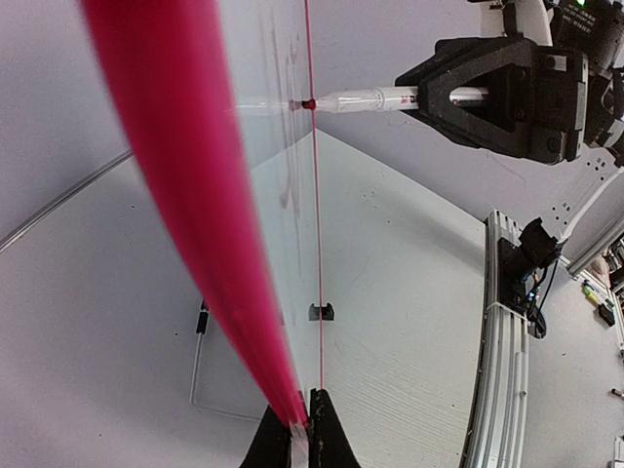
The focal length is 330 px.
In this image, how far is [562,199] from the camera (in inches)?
18.98

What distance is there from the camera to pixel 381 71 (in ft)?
2.27

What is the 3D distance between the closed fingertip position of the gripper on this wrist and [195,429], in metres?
0.29

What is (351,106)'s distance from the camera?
0.369 ft

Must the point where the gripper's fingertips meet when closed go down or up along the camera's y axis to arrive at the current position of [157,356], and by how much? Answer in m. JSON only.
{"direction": "down", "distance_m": 0.098}

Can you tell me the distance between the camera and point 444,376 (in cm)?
42.4

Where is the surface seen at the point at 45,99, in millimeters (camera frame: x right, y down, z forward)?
(-368, -182, 348)

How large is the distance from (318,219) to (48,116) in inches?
18.49

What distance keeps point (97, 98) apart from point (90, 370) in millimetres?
410

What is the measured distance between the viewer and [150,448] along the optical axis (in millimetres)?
270

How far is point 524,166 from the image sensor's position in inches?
24.93

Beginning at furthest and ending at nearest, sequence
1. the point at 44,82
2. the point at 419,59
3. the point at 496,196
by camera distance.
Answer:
the point at 496,196
the point at 419,59
the point at 44,82

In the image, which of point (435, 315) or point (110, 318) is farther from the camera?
point (435, 315)

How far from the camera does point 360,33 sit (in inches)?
25.86

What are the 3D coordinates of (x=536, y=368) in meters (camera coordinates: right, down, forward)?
(0.422, 0.254, 0.463)

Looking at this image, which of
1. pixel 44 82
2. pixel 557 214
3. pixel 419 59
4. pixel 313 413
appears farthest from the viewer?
pixel 419 59

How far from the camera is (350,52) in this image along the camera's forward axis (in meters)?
0.69

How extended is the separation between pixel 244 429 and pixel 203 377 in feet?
0.25

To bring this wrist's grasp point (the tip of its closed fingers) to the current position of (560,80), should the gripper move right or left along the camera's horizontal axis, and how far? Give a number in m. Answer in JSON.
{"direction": "right", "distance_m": 0.133}

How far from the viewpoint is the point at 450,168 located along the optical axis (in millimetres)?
727

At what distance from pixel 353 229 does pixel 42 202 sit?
1.743 feet

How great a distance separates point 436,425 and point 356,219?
36.9cm

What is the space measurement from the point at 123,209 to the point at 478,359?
0.61m

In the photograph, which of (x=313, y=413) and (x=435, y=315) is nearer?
(x=313, y=413)

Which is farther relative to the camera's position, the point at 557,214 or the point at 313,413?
the point at 557,214

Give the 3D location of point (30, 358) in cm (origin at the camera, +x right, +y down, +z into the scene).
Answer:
(-32.3, 15.4, 27.8)

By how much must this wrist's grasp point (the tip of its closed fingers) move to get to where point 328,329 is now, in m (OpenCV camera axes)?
(0.032, 0.085, 0.340)
